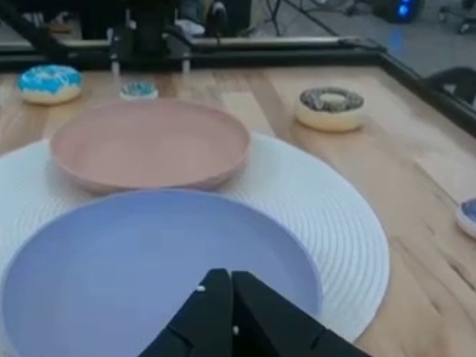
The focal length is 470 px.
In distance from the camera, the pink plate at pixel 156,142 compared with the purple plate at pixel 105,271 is farther.
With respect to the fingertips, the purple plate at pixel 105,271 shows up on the left side of the frame.
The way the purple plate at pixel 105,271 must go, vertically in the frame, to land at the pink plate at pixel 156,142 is up.
